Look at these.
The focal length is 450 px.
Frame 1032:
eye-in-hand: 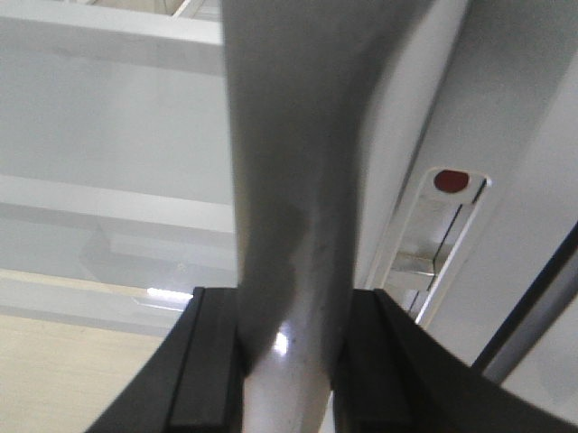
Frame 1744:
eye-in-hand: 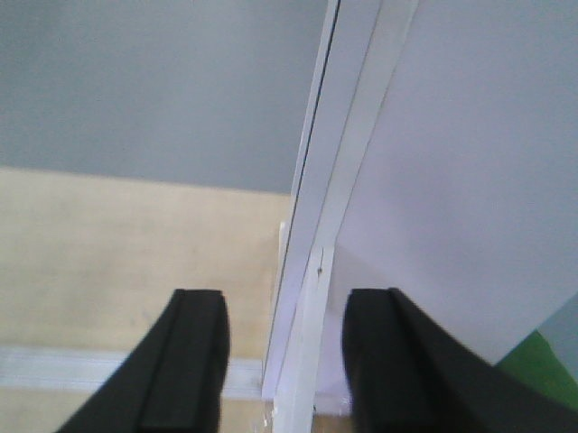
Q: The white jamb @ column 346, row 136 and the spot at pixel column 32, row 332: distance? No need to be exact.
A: 0.94 m.
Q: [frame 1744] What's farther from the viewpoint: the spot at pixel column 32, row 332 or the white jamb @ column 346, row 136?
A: The spot at pixel column 32, row 332.
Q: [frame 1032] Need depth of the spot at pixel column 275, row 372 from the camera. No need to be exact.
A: 0.09 m.
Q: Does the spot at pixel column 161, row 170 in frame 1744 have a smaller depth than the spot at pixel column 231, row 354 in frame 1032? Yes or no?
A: No.
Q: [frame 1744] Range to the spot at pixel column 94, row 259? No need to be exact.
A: 1.18 m.
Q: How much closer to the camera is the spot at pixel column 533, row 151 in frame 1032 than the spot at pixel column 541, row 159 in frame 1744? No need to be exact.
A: 0.32 m.
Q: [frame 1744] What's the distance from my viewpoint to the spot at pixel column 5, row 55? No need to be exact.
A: 1.59 m.
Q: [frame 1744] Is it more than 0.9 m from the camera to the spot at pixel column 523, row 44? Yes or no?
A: No.
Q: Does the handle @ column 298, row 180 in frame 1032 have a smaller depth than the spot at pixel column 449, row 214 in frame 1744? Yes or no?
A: Yes.
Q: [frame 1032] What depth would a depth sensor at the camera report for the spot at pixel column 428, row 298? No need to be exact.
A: 0.22 m.
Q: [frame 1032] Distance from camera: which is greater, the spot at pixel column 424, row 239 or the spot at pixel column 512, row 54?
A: The spot at pixel column 424, row 239.
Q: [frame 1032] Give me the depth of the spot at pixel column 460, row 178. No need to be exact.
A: 0.18 m.
